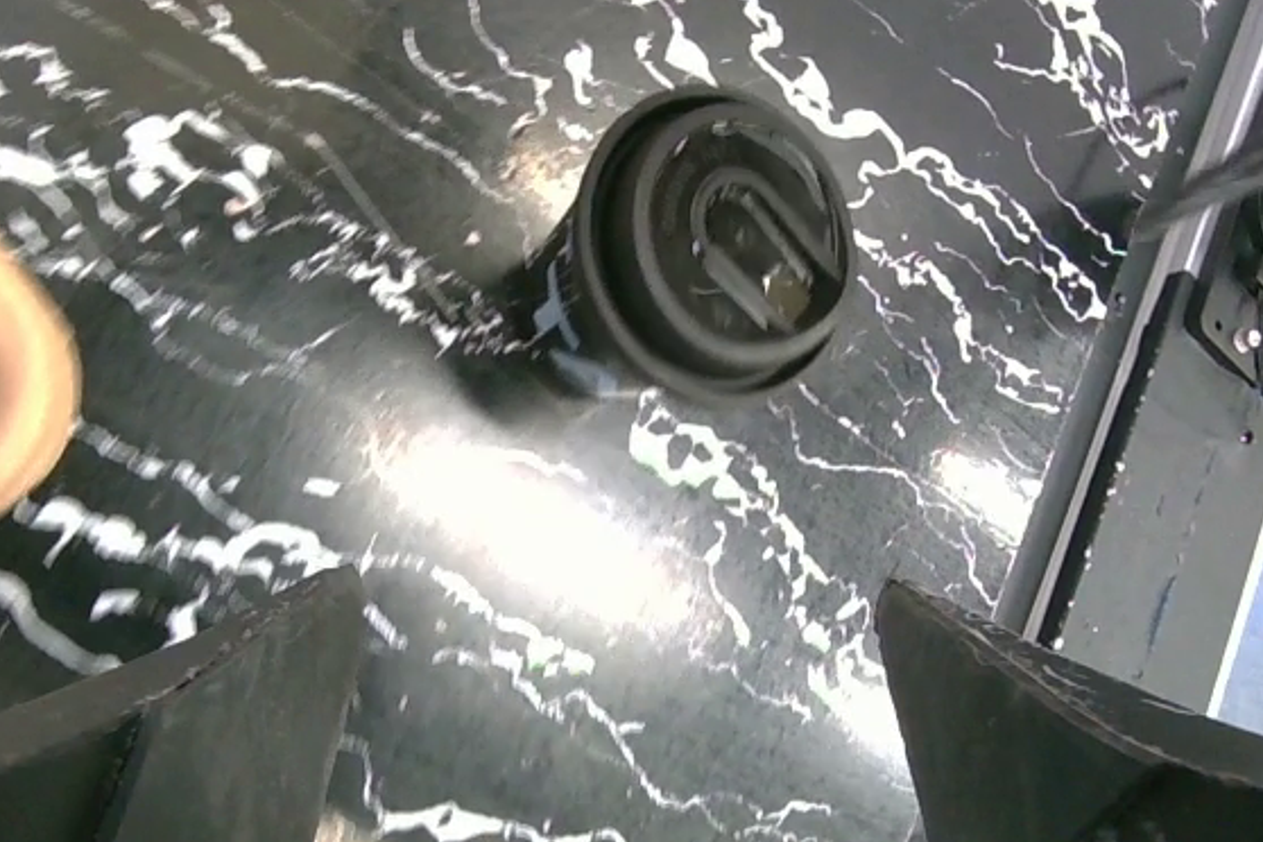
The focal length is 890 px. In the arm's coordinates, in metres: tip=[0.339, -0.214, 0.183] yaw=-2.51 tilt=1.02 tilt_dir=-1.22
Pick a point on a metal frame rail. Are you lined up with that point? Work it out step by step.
Metal frame rail: at (1178, 388)
Going straight down, the gripper lands at: (424, 581)
Gap right in the picture ≈ 0.399 m
Gap up in the picture ≈ 0.107 m
Picture right, in the arm's axes = (cos(yaw), sin(yaw)) = (cos(-2.51), sin(-2.51)) = (-0.807, -0.590)
Picture up, in the arm's axes = (-sin(yaw), cos(yaw)) = (0.590, -0.807)
Move = gap right × picture right + gap up × picture up = 0.399 × (-0.807, -0.590) + 0.107 × (0.590, -0.807) = (-0.259, -0.322) m
New position = tip + move = (0.339, -0.214) + (-0.259, -0.322) = (0.080, -0.536) m
Length of the move = √((-0.259)² + (-0.322)²) = 0.413 m
Lined up (within 0.02 m)? 0.413 ≥ 0.02, so no
